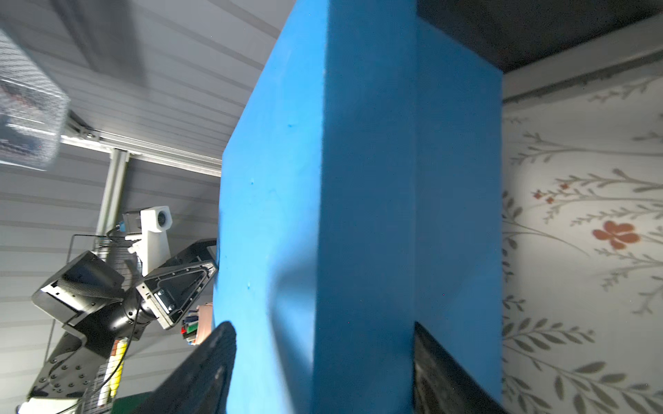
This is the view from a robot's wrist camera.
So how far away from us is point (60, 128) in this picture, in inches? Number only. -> 11.6
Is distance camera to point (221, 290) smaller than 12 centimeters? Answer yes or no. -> No.
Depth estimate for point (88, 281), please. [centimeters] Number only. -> 30.0
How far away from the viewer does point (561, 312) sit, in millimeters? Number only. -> 139
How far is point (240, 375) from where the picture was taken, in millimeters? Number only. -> 137
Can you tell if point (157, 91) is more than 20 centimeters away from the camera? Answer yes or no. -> Yes.
